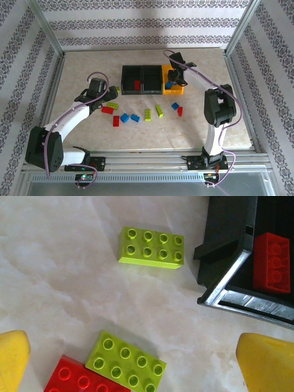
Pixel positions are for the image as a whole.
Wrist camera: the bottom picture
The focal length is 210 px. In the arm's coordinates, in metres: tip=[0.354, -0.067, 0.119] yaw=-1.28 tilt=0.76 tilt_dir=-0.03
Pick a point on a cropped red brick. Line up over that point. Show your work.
Cropped red brick: at (79, 381)
Spot straight below the gripper: (102, 332)
Error right in the picture ≈ -0.017 m
Error up in the picture ≈ -0.036 m
Picture right, in the arm's axes = (cos(yaw), sin(yaw)) = (cos(-1.28), sin(-1.28)) = (0.287, -0.958)
Picture up, in the arm's axes = (-sin(yaw), cos(yaw)) = (0.958, 0.287)
Move = error right * picture right + error up * picture up = -0.017 * (0.287, -0.958) + (-0.036) * (0.958, 0.287) = (-0.039, 0.006) m
Goal = tip + move = (0.354, -0.067) + (-0.039, 0.006) = (0.315, -0.061) m
Length of the move = sqrt((-0.039)^2 + 0.006^2) = 0.039 m
Lined up to begin with (within 0.02 m)? 0.039 >= 0.02, so no
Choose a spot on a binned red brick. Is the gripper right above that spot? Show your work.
Binned red brick: at (272, 263)
Spot straight below the gripper: (102, 332)
Error right in the picture ≈ 0.183 m
Error up in the picture ≈ 0.073 m
Picture right, in the arm's axes = (cos(yaw), sin(yaw)) = (cos(-1.28), sin(-1.28)) = (0.287, -0.958)
Picture up, in the arm's axes = (-sin(yaw), cos(yaw)) = (0.958, 0.287)
Move = error right * picture right + error up * picture up = 0.183 * (0.287, -0.958) + 0.073 * (0.958, 0.287) = (0.122, -0.154) m
Goal = tip + move = (0.354, -0.067) + (0.122, -0.154) = (0.476, -0.221) m
Length of the move = sqrt(0.122^2 + (-0.154)^2) = 0.196 m
Lined up (within 0.02 m)? 0.196 >= 0.02, so no
